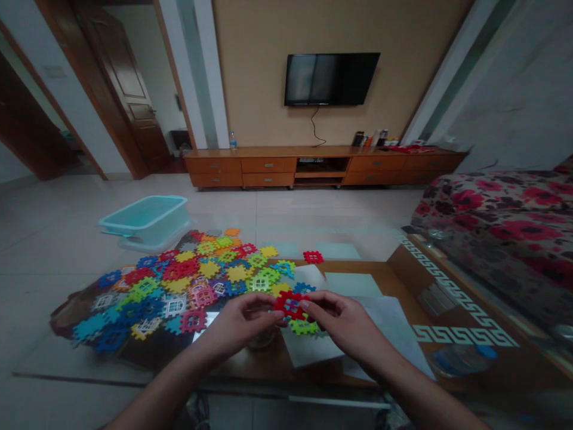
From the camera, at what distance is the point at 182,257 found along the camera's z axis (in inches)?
19.94

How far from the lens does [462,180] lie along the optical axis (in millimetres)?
1055

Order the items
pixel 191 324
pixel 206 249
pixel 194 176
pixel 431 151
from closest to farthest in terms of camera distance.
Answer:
pixel 191 324 < pixel 206 249 < pixel 194 176 < pixel 431 151

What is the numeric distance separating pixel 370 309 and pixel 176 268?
29.57 inches

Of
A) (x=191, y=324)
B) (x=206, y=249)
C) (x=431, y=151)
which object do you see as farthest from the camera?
(x=431, y=151)

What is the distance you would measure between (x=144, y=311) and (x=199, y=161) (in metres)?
1.734

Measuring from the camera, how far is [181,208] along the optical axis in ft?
1.998

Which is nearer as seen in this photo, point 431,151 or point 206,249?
point 206,249

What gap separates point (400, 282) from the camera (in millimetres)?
931

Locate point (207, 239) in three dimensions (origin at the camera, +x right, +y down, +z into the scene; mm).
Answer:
(-275, 110, 611)

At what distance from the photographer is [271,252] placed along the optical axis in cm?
57.6

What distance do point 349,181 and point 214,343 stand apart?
2001mm

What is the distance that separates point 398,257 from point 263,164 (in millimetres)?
1349

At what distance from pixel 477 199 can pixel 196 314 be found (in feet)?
4.268

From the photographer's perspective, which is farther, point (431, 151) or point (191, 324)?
point (431, 151)

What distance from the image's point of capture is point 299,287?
0.475 metres

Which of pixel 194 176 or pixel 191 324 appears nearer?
pixel 191 324

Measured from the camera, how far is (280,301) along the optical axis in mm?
307

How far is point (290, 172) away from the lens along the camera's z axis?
1.778 meters

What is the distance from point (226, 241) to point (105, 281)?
0.355 meters

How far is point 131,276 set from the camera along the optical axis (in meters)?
0.442

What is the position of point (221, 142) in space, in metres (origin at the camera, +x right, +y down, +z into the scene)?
(-0.674, -0.996, 1.842)

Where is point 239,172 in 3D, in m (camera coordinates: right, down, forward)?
(-0.460, -0.550, 1.772)
